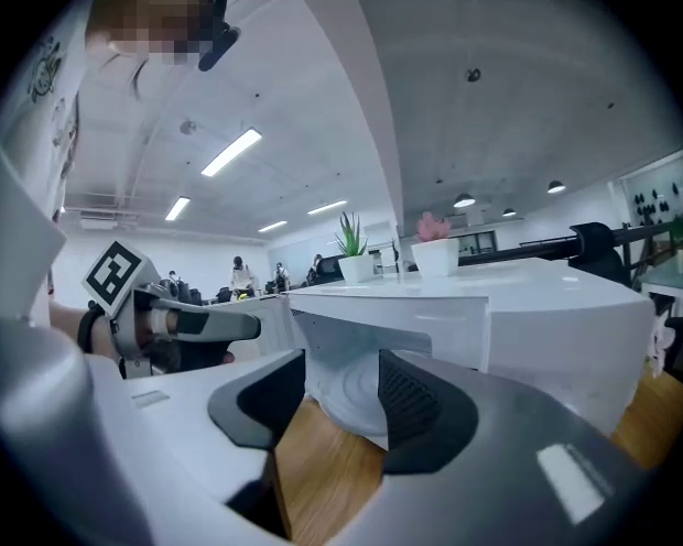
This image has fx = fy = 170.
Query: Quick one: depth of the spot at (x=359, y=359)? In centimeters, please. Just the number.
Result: 40.7
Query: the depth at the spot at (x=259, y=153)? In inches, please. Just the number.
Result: 95.4
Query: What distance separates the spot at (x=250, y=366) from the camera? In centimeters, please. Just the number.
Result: 7.4
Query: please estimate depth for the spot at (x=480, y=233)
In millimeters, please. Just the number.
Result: 4616
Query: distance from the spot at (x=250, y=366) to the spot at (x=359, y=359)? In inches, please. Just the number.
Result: 15.4
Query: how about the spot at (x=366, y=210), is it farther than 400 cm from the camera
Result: Yes
